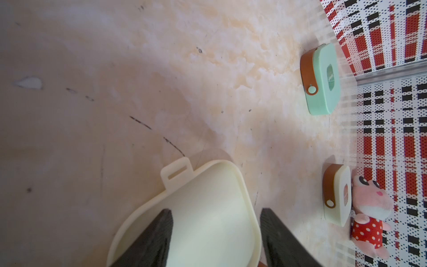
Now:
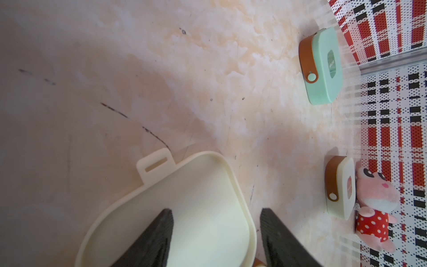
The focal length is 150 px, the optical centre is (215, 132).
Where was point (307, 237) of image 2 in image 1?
[306, 243]
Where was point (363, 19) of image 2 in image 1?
[360, 33]
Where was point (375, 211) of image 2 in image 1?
[370, 219]
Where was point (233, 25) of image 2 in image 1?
[243, 43]
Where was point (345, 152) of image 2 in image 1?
[342, 160]
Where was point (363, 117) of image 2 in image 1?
[358, 126]
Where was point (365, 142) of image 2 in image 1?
[361, 150]
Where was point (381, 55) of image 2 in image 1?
[376, 68]
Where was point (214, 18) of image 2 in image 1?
[226, 37]
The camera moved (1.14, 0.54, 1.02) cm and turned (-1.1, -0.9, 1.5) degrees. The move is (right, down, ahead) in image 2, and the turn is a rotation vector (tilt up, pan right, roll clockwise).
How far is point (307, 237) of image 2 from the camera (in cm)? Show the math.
Same point in image 1: (306, 243)
Lens distortion: small, but non-square pixels can throw off triangulation
Depth by eye ~ 24.1 cm
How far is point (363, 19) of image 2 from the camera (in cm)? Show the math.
Same point in image 1: (360, 33)
Lens distortion: small, but non-square pixels can throw off triangulation
Depth by eye ~ 43.0 cm
